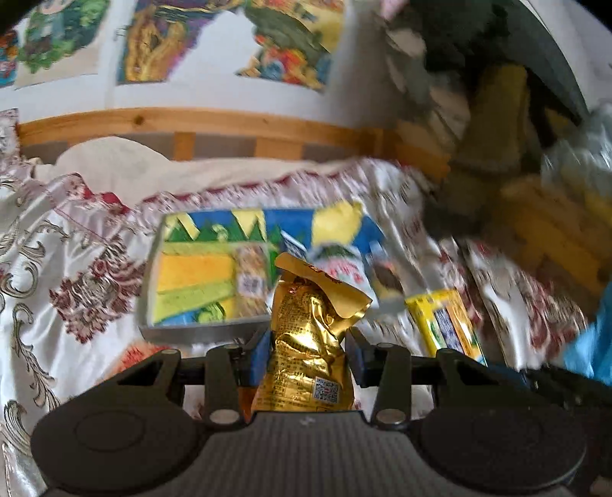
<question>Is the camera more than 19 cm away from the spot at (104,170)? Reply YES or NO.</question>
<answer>YES.</answer>
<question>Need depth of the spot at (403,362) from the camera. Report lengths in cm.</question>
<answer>Approx. 8.8 cm.</answer>
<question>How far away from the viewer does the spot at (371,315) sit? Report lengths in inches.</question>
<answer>Approx. 13.3 in.</answer>
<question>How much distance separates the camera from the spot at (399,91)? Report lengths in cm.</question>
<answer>Approx. 70.3 cm.</answer>
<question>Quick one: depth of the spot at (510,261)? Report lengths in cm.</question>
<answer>Approx. 38.7 cm.</answer>
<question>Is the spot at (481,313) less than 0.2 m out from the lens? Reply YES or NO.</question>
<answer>NO.</answer>
